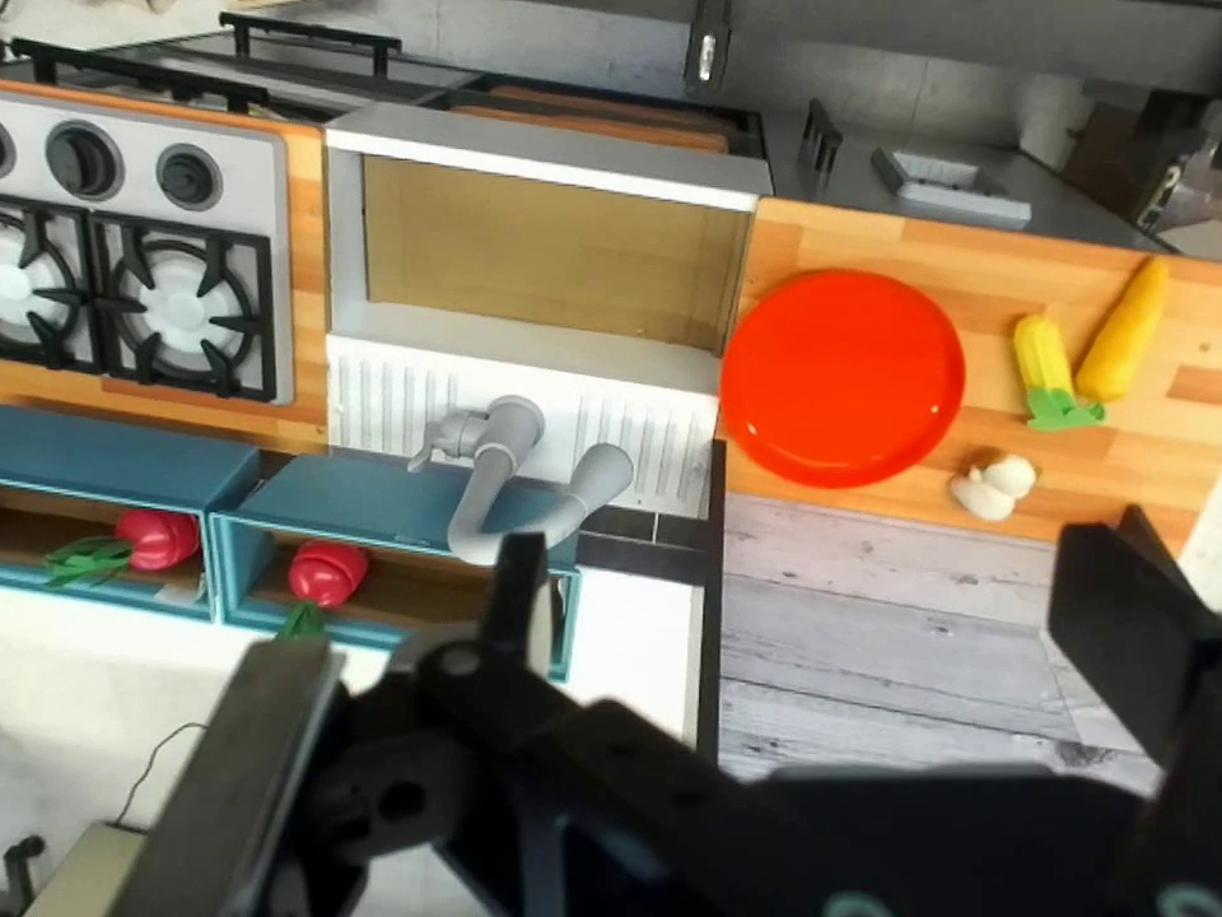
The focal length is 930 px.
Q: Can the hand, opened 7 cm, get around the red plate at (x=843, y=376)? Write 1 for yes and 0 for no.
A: 0
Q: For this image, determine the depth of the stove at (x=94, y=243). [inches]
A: 28.7
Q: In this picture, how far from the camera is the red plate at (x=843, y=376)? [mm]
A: 710
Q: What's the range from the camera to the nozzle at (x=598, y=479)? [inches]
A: 28.1
